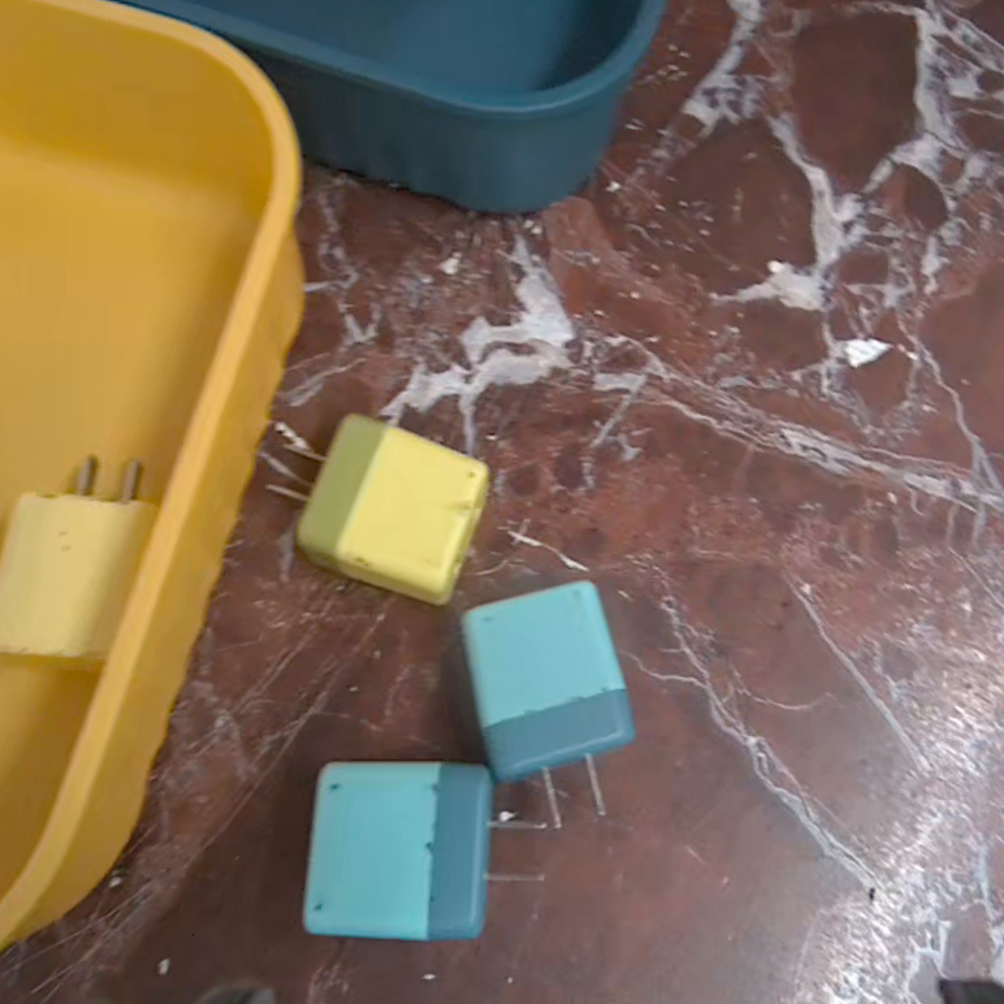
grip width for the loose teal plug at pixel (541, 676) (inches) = 1.7
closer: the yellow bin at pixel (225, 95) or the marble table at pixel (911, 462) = yellow bin
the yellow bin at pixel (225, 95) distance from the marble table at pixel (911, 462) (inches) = 9.5
